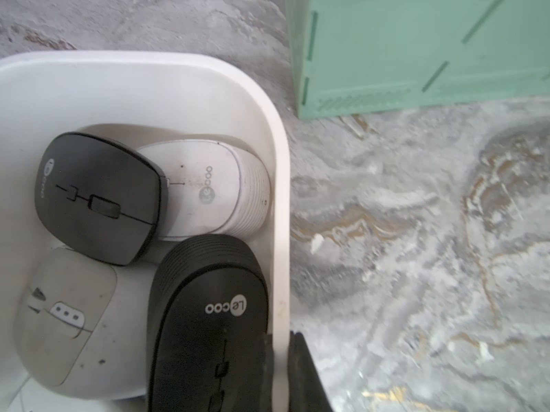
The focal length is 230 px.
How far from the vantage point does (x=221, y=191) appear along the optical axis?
0.121 metres

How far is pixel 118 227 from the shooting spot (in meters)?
0.114

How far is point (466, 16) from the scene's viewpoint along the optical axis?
0.313ft

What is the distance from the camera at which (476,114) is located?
6.35 inches

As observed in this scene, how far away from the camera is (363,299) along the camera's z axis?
0.144 metres

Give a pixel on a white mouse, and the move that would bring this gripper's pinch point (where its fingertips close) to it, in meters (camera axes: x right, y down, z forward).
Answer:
(213, 185), offset (-0.034, -0.062, 0.028)

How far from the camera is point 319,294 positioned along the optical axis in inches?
5.75

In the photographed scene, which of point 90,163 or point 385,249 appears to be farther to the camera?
point 385,249

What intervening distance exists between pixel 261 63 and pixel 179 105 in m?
0.082

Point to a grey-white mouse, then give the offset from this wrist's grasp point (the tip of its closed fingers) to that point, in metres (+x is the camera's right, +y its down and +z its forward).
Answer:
(63, 321), offset (-0.101, -0.002, 0.015)

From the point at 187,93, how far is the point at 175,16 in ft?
0.374

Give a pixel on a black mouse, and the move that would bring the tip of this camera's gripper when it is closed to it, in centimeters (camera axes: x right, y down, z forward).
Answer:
[99,195], offset (-8.7, -5.7, 2.0)

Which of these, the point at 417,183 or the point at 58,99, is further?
the point at 417,183

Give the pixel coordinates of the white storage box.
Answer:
[278, 214]

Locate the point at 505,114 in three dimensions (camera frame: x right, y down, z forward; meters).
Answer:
(0.163, -0.060, 0.160)

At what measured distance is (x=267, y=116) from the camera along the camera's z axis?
9.5 centimetres

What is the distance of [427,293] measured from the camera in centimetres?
14.3

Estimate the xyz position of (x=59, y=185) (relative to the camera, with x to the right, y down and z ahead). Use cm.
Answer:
(-10.7, -1.0, 11.8)

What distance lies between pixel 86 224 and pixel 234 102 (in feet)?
0.303

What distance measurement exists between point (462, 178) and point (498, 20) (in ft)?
0.282
